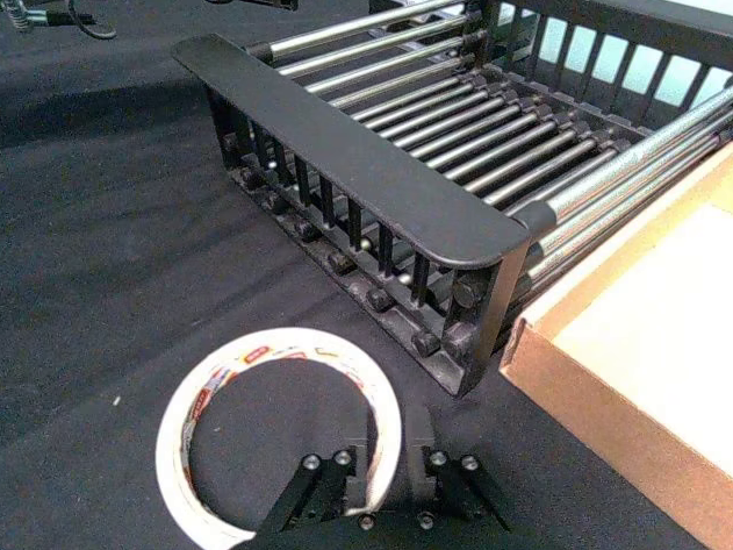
1. The black box at pixel [380, 170] is it farther from camera than the black cloth at pixel [102, 228]? Return a boolean.
False
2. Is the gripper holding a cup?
No, there's no cup.
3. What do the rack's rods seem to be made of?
They seem to be made of shiny metal.
4. Could you tell me how far apart point [408, 173] and the brown box at pixel [647, 345] really are?
144 millimetres
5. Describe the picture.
A black gripper is near a white roll of tape on a dark cloth surface, with a black rack with silver rods and a shallow cardboard box beyond it.
